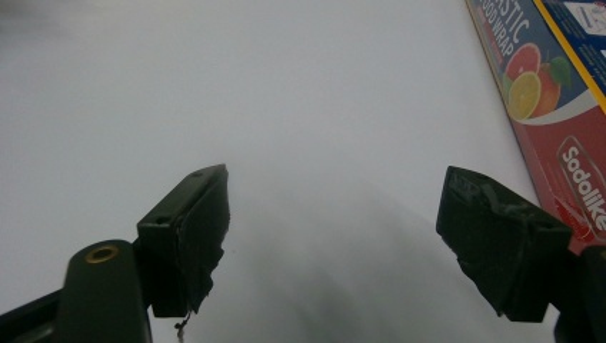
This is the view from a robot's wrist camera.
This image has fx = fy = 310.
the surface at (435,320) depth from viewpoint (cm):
13.8
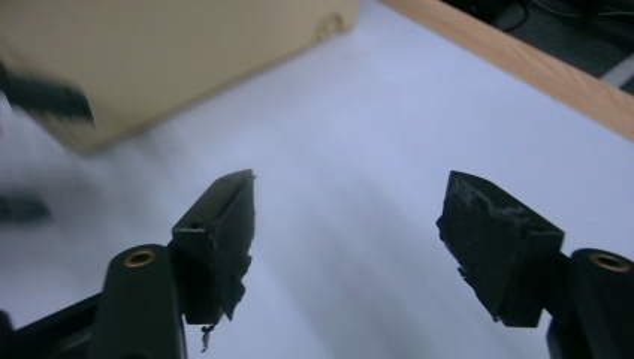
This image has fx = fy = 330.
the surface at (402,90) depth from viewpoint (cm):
33.5
